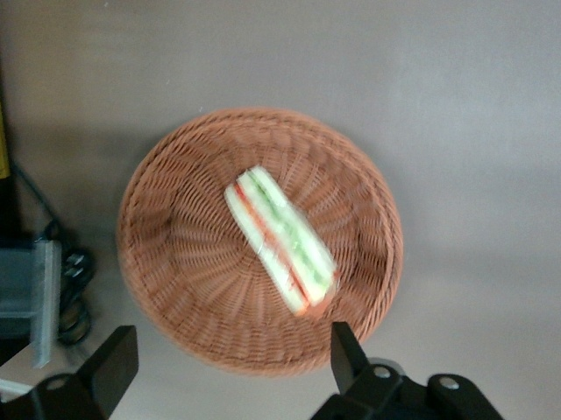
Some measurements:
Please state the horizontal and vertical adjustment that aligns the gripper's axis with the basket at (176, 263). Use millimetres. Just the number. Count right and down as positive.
-112, 45
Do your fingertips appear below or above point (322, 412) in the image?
Above.
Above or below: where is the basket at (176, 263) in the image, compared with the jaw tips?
Above.
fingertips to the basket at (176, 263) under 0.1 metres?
No.
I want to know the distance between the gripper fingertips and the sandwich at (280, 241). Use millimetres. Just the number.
134
